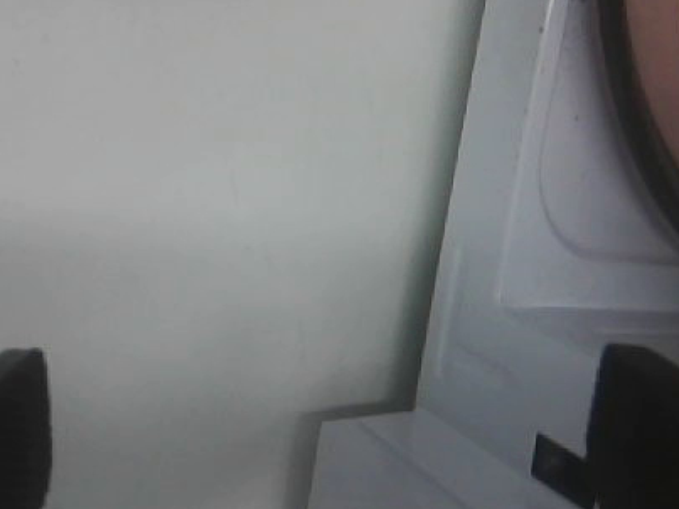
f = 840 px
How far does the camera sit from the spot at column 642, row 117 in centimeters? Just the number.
25.2
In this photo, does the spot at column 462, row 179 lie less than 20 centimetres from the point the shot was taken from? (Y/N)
N.
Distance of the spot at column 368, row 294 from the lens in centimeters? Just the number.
28.1
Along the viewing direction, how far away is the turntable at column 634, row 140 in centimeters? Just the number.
26.2
